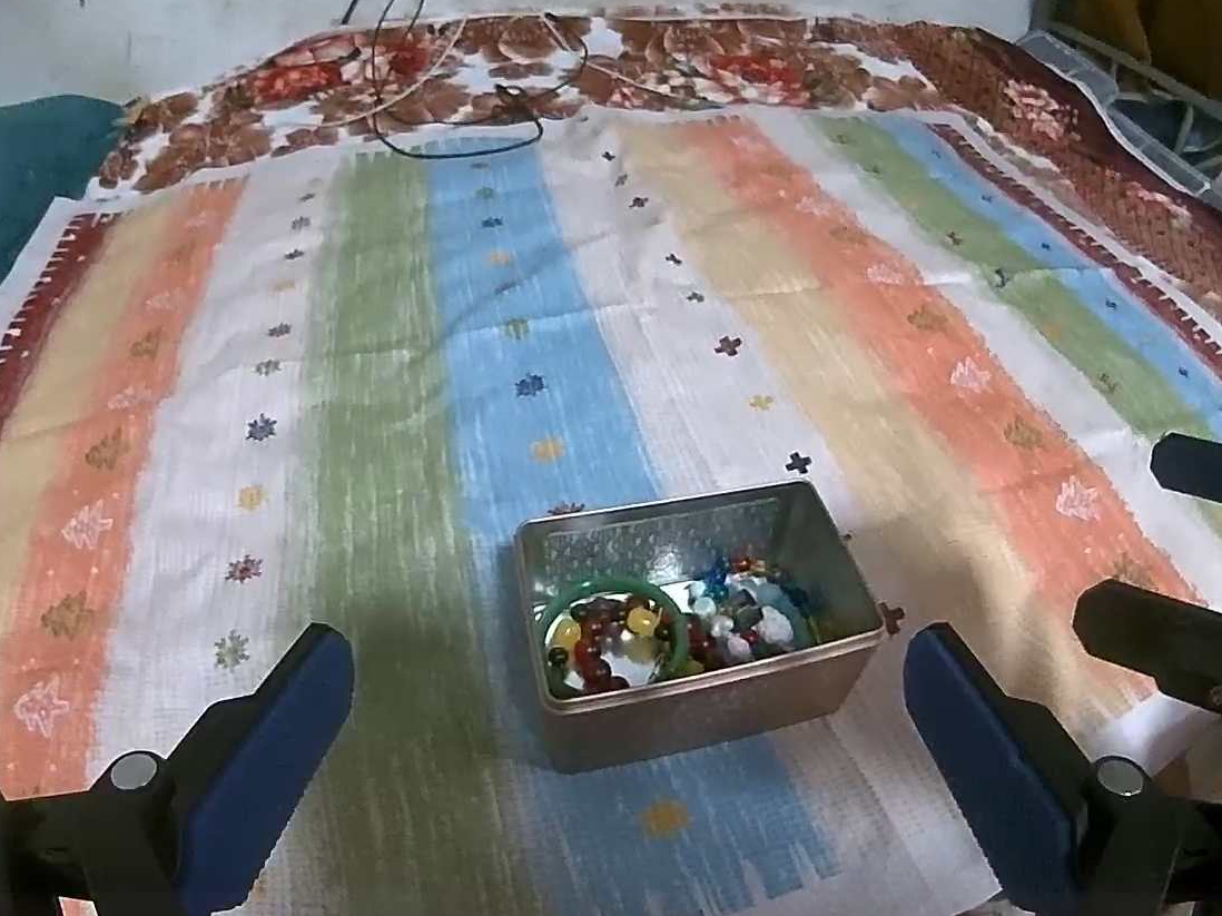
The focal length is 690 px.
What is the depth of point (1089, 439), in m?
0.44
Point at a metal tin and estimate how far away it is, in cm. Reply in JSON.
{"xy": [706, 722], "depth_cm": 26.4}
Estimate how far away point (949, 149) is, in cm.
83.6
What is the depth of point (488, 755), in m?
0.28
